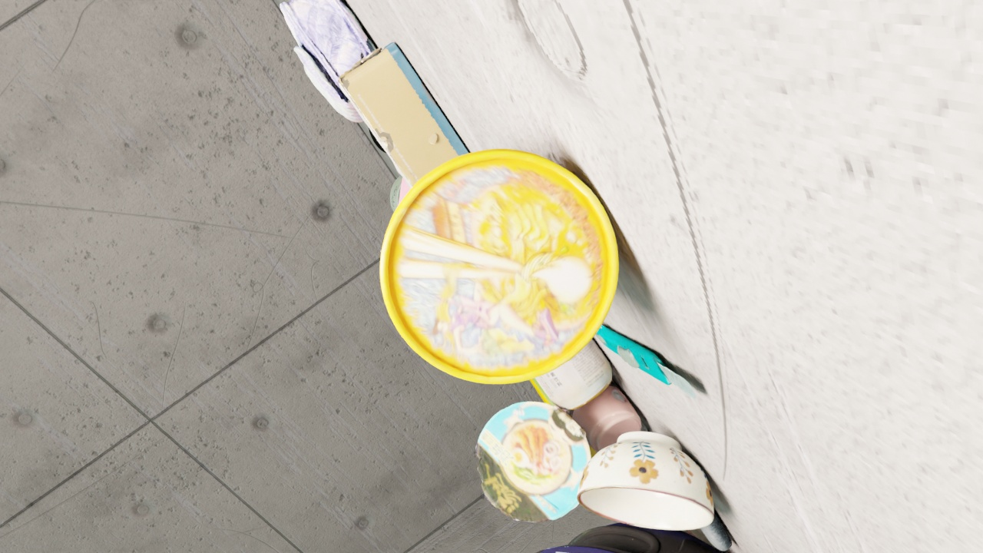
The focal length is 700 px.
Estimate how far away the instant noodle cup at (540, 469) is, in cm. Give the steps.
Opposite edges: (533, 401), (533, 522)
Real span ≈ 12.1 cm
Span in the image = 522 - 401 = 121 px
Depth = focal length × real span / span in the image = 700 × 12.1 / 121 = 70.0 cm
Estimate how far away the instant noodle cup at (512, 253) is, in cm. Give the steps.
Opposite edges: (379, 269), (617, 269)
Real span ≈ 13.5 cm
Span in the image = 617 - 379 = 238 px
Depth = focal length × real span / span in the image = 700 × 13.5 / 238 = 39.7 cm
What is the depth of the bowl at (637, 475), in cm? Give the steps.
Opposite edges: (578, 490), (711, 491)
Real span ≈ 11.5 cm
Span in the image = √((711 - 578)² + (491 - 490)²) = 133 px
Depth = focal length × real span / span in the image = 700 × 11.5 / 133 = 60.5 cm
